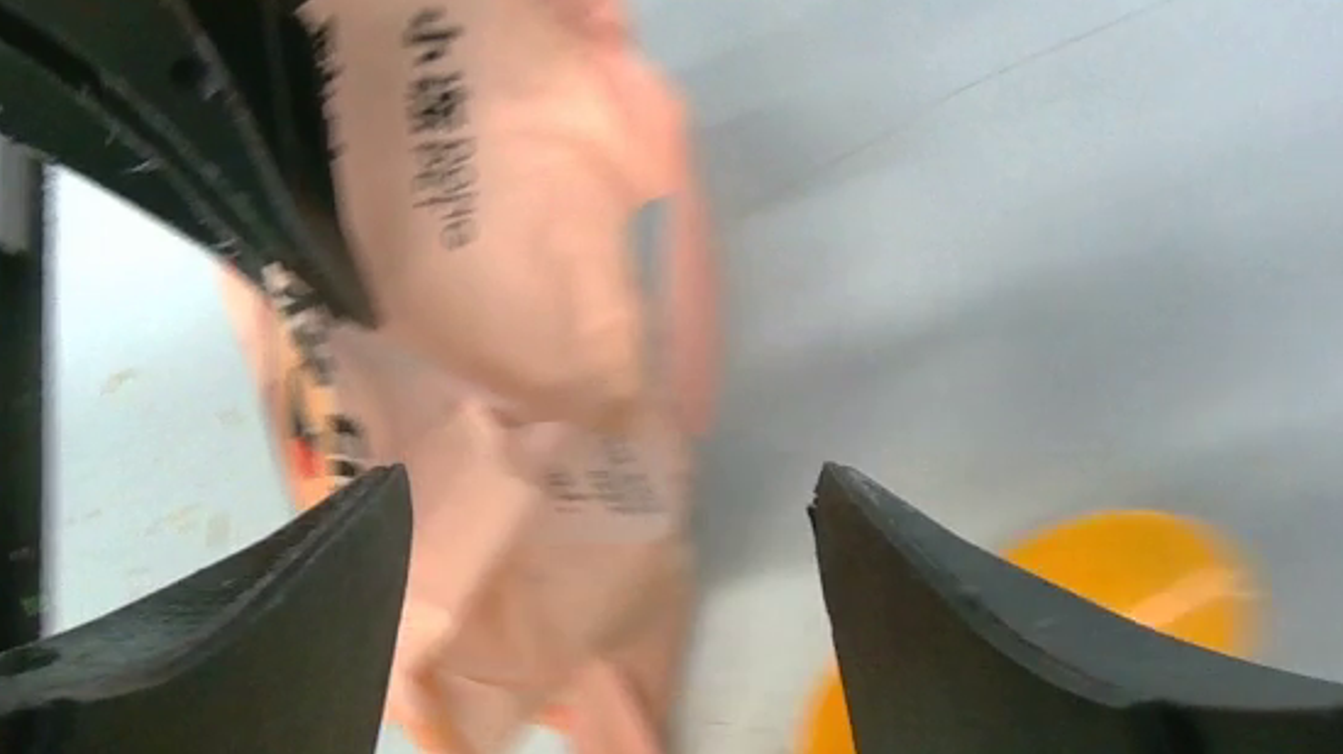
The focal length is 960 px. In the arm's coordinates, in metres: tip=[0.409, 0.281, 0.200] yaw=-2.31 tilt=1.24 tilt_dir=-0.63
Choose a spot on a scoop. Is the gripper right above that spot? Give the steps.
Scoop: pixel (1153, 567)
Going straight down, the gripper lands at: (773, 598)
Gap right in the picture ≈ 0.104 m
Gap up in the picture ≈ -0.001 m
Picture right, in the arm's axes = (cos(yaw), sin(yaw)) = (cos(-2.31), sin(-2.31)) = (-0.674, -0.739)
Picture up, in the arm's axes = (-sin(yaw), cos(yaw)) = (0.739, -0.674)
Move = gap right * picture right + gap up * picture up = 0.104 * (-0.674, -0.739) + (-0.001) * (0.739, -0.674) = (-0.071, -0.076) m
Target = tip + move = (0.409, 0.281) + (-0.071, -0.076) = (0.338, 0.205) m
Distance to move = sqrt((-0.071)^2 + (-0.076)^2) = 0.104 m
Lined up (within 0.02 m)? 0.104 >= 0.02, so no
